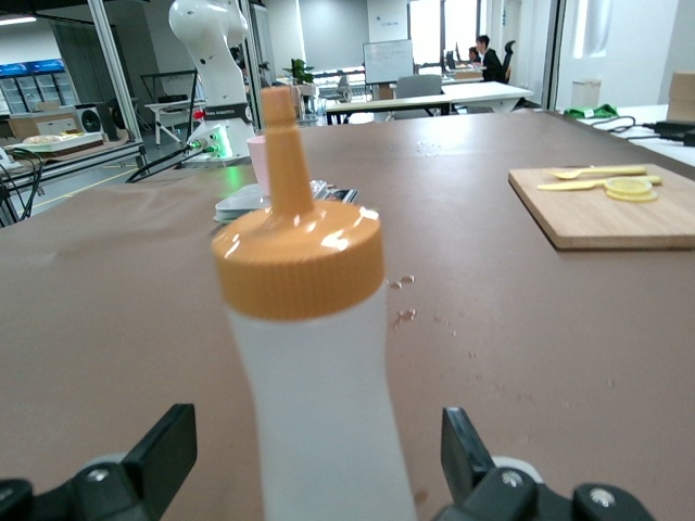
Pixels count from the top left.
**Question:** Of the two, the spot at pixel 392,481 and the spot at pixel 409,376, which is closest to the camera?
**Answer:** spot at pixel 392,481

**Question:** If I'm looking through this camera, how far away is the spot at pixel 153,265 in mm?
**Answer:** 526

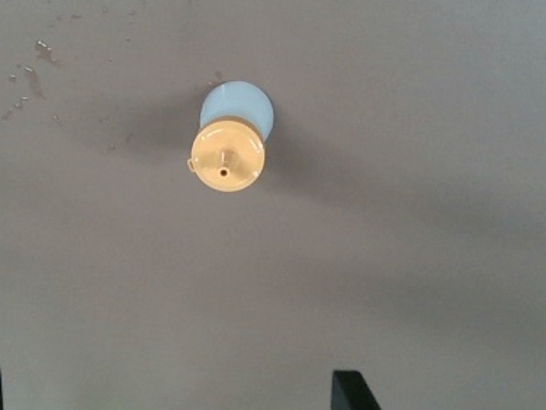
**Question:** If I'm looking through this camera, how far away is the spot at pixel 462,166 in mm?
**Answer:** 572

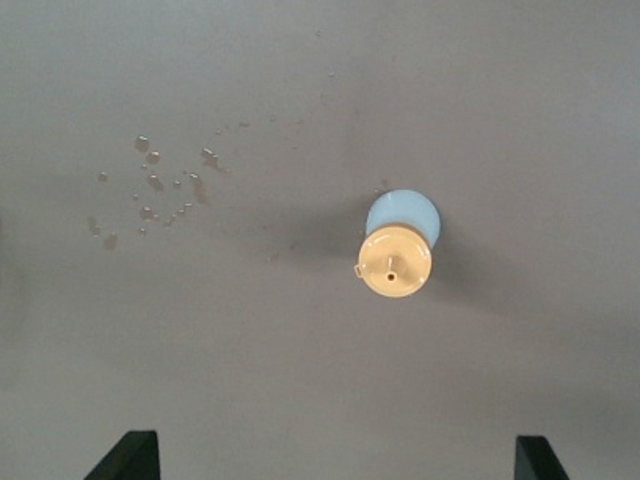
**Question:** If I'm looking through this camera, how far away is the spot at pixel 441,201 in mm?
**Answer:** 579

